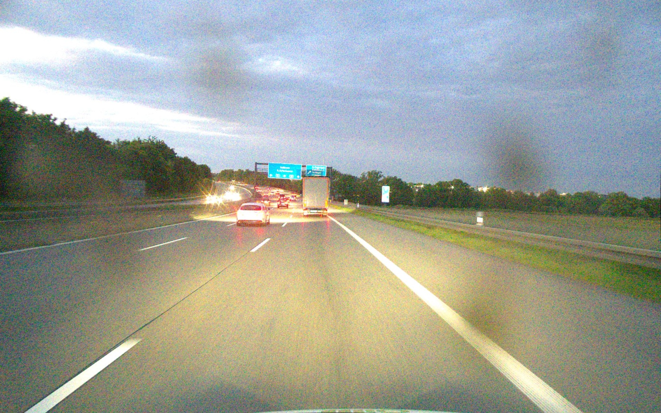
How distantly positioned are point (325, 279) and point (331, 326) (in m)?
4.28

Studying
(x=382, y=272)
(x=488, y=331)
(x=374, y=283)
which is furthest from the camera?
(x=382, y=272)

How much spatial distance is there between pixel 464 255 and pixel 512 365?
11.9 m

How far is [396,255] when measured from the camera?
16403 millimetres

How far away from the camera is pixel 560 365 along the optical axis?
532cm

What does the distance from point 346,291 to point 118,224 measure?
67.5ft

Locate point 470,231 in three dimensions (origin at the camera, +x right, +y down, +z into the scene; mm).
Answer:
(5321, 1052, 22020)

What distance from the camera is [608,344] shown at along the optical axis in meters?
6.15

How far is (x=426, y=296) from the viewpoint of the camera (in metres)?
9.30

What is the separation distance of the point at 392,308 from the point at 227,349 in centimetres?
307

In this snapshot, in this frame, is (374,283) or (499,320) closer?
(499,320)

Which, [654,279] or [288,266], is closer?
[654,279]

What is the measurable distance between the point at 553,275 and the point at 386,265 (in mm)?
3871

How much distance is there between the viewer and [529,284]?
10.8m

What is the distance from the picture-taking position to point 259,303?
856cm

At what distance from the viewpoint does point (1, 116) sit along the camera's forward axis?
6384cm

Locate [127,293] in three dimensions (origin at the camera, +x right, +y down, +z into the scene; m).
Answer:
(-3.45, 1.43, 9.20)

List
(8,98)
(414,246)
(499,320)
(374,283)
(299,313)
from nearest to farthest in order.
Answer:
(499,320), (299,313), (374,283), (414,246), (8,98)

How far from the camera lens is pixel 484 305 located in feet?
27.9

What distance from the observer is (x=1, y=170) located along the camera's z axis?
2548 inches

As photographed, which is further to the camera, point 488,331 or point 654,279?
point 654,279

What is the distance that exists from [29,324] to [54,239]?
14849mm

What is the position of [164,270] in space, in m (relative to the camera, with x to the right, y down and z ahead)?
(-3.91, 1.46, 12.66)
